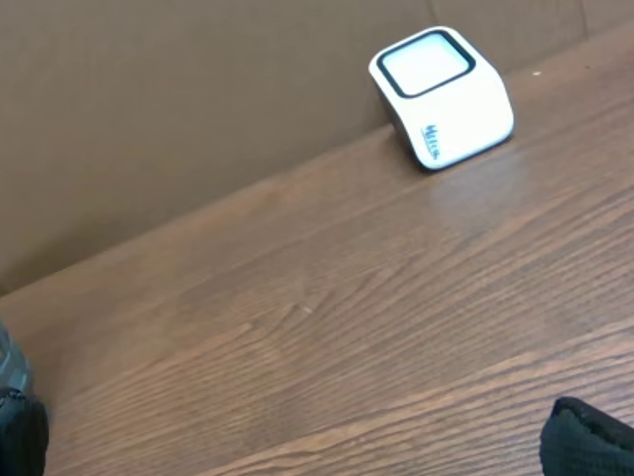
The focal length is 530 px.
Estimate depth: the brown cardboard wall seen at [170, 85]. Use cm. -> The camera is separated from the brown cardboard wall seen at [170, 85] by 58.3 cm.
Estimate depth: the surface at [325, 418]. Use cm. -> The camera is separated from the surface at [325, 418] by 30.8 cm.
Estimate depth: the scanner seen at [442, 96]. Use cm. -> The camera is separated from the scanner seen at [442, 96] by 45.5 cm.
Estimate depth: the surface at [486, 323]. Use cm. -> The camera is separated from the surface at [486, 323] by 31.8 cm.
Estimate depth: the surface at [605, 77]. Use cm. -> The camera is separated from the surface at [605, 77] by 49.4 cm.
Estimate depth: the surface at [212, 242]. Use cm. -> The camera is separated from the surface at [212, 242] by 54.9 cm.
